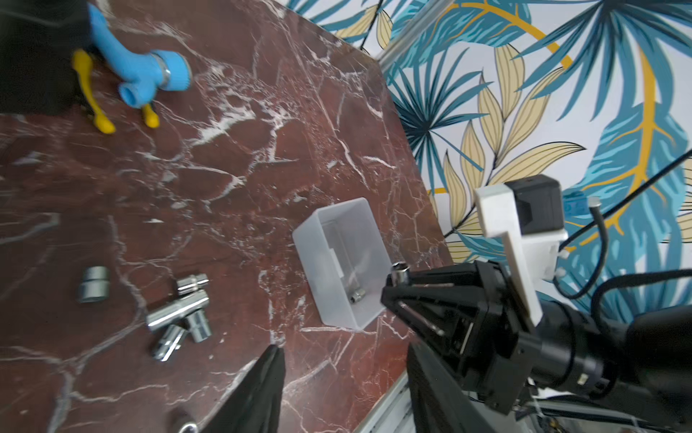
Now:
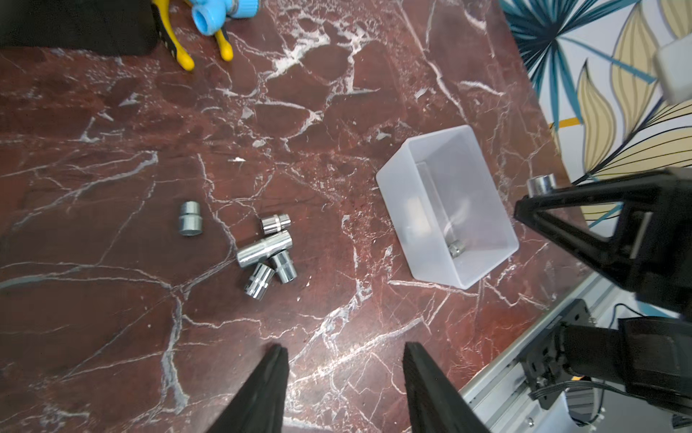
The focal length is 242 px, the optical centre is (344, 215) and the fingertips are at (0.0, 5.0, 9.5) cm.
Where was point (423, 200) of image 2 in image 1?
[328, 257]
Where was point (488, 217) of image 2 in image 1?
[382, 268]
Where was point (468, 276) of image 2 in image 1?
[363, 319]
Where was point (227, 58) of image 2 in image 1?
[153, 125]
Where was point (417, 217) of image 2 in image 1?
[324, 271]
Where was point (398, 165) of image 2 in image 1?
[309, 227]
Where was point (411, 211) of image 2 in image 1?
[319, 266]
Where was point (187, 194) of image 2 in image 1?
[92, 257]
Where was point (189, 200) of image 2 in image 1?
[94, 265]
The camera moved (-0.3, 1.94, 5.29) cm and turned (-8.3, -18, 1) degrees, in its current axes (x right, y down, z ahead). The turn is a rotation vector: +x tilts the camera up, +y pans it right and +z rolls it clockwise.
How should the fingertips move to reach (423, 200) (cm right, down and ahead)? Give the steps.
In image 1: (328, 257)
Lens distortion: small, but non-square pixels can throw off triangulation
Estimated depth ≈ 23.3 cm
Right of the camera = (x − centre x) × depth / focal length = (423 − 344) × 23.3 / 242 = 7.6 cm
Down from the camera = (y − centre y) × depth / focal length = (200 − 215) × 23.3 / 242 = -1.4 cm
Offset = (right, down, depth) − fingertips = (7.6, -1.4, 23.3) − (0.0, 5.0, 9.5) = (7.6, -6.4, 13.8) cm
Is that point where the fingertips would close? no
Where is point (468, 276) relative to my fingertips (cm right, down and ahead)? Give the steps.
In image 1: (363, 319)
Lens distortion: small
Corrected for the turn = (363, 319) rotated by (8.3, 18, -1) degrees = (443, 285)
Shift in x = 443 − 468 = -25 px
Pixels from centre = 443 − 344 = 99 px
Depth = (focal length × move right − pixels from centre × move ahead) / shift = (242 × (-0.3) − 99 × 5.29) / (-25) = (-72.6 − 523.71) / (-25) = -596.31 / (-25) = 23.9 cm
Right of the camera ≈ 12.2 cm
Down from the camera ≈ 5.6 cm
Offset = (right, down, depth) − fingertips = (12.2, 5.6, 23.9) − (0.0, 5.0, 9.5) = (12.2, 0.6, 14.4) cm
Is that point where the fingertips would close? no
